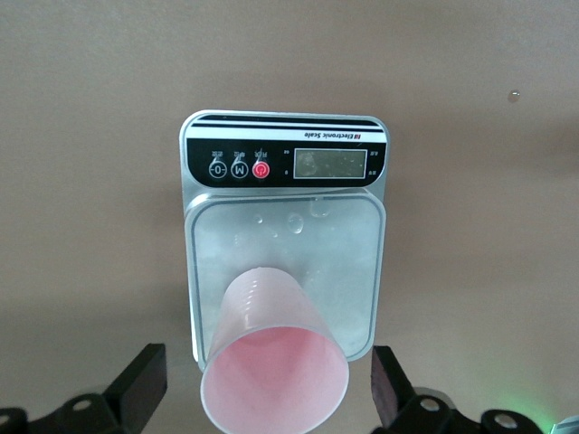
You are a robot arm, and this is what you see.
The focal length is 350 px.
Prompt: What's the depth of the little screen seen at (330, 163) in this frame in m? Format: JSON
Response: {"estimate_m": 0.256}

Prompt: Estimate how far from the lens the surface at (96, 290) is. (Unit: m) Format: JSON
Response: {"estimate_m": 0.269}

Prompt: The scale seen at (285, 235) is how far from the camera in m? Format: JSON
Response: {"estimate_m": 0.251}

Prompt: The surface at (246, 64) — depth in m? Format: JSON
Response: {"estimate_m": 0.240}

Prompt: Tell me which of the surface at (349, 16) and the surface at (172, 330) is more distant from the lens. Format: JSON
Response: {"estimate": "surface at (172, 330)"}

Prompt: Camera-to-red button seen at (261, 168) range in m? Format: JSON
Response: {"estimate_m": 0.245}

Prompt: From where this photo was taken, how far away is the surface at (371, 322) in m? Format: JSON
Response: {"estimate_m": 0.292}

